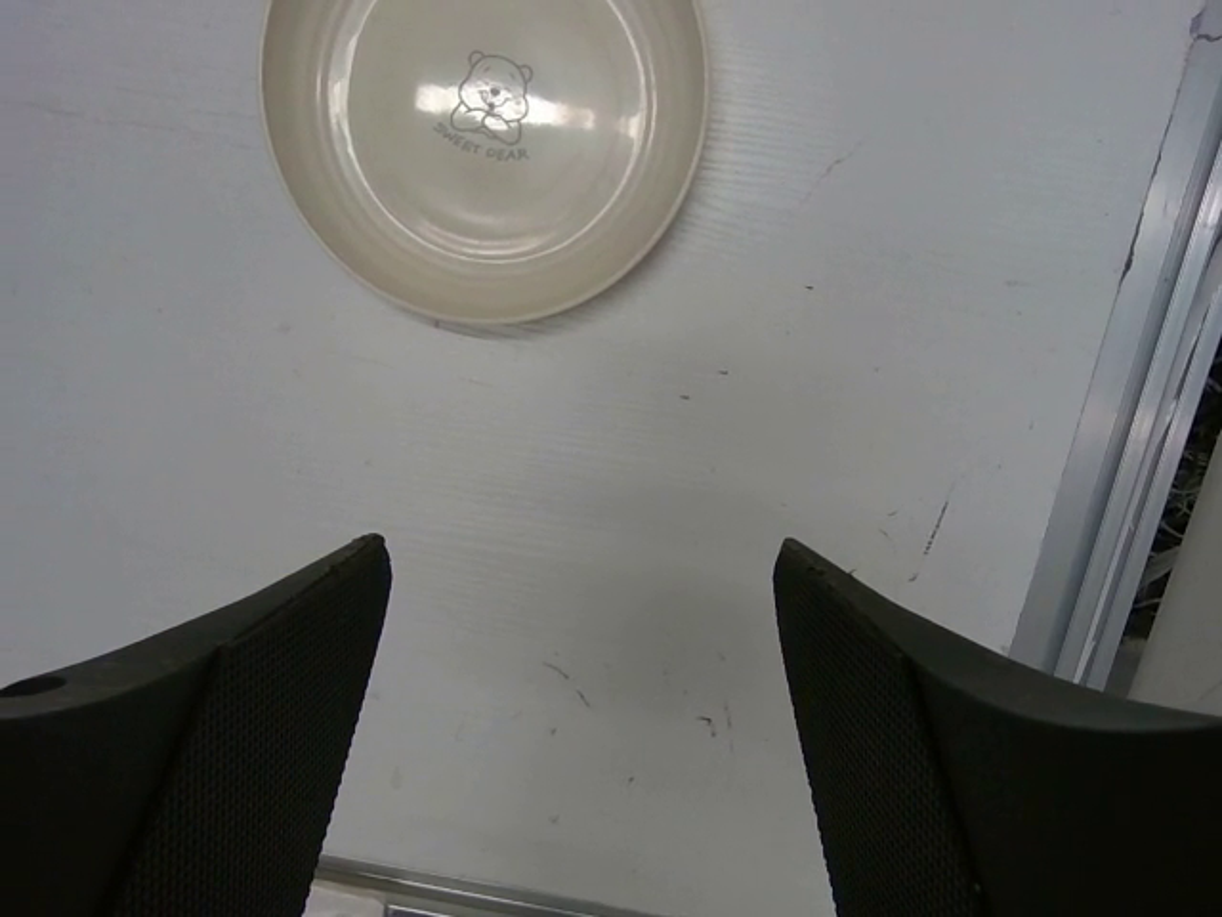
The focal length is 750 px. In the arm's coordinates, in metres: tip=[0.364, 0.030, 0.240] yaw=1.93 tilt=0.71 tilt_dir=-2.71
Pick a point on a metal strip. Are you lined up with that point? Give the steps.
Metal strip: at (1127, 383)
Spot straight below the gripper: (627, 419)
Gap right in the picture: about 0.247 m
Gap up in the picture: about 0.021 m
Picture right, in the arm's axes = (cos(yaw), sin(yaw)) = (cos(1.93), sin(1.93)) = (-0.352, 0.936)
Picture up, in the arm's axes = (-sin(yaw), cos(yaw)) = (-0.936, -0.352)
Move = gap right * picture right + gap up * picture up = 0.247 * (-0.352, 0.936) + 0.021 * (-0.936, -0.352) = (-0.107, 0.224) m
Goal = tip + move = (0.364, 0.030) + (-0.107, 0.224) = (0.257, 0.254) m
Distance to move = sqrt((-0.107)^2 + 0.224^2) = 0.248 m
Lined up (within 0.02 m)? 0.248 >= 0.02, so no
